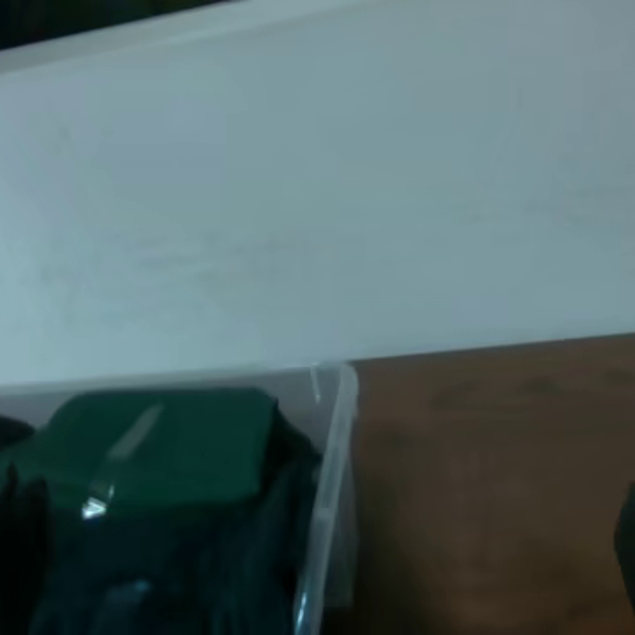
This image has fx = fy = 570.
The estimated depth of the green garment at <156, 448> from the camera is 13 in.
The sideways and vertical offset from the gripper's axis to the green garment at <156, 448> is 4 in left and 5 in down.
